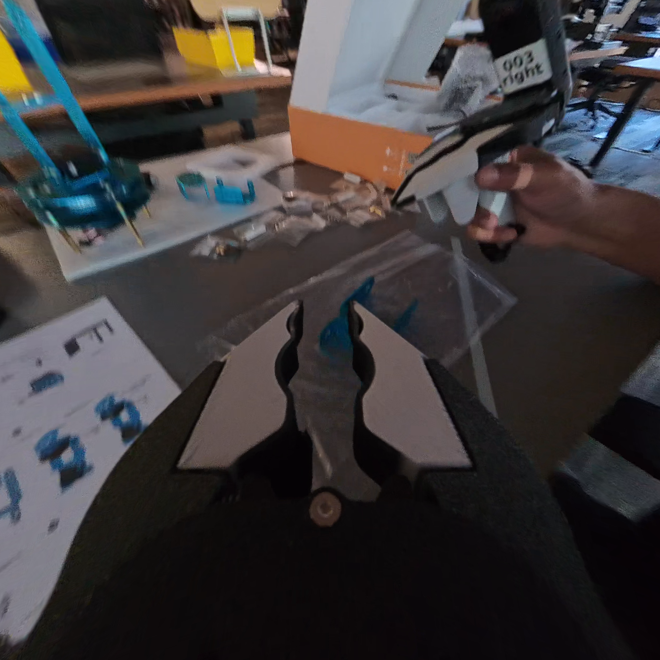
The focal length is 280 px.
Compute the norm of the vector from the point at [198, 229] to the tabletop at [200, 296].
Straight line: 0.135 m.
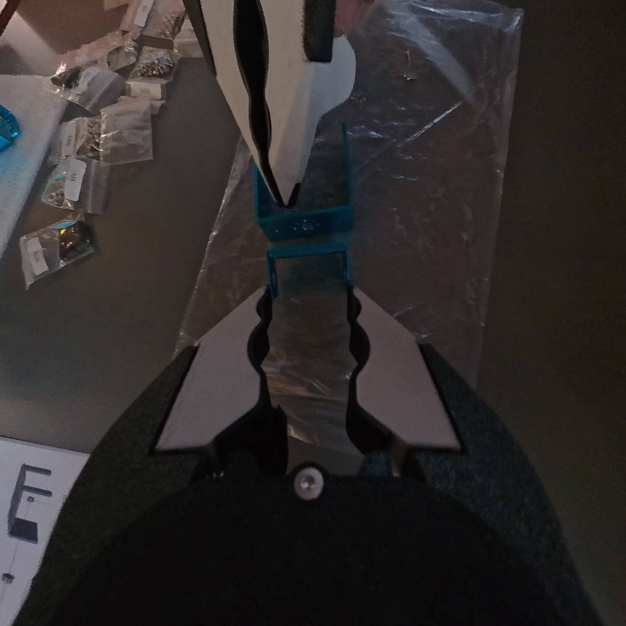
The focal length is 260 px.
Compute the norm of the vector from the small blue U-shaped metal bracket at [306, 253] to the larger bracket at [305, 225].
Straight line: 0.023 m.
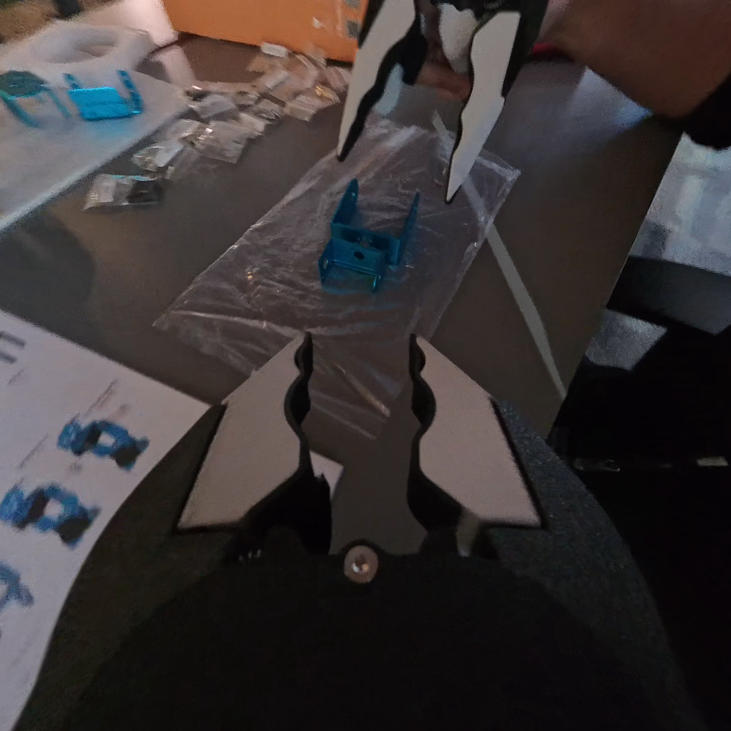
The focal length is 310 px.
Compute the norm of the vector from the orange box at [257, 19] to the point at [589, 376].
Straight line: 0.590 m.
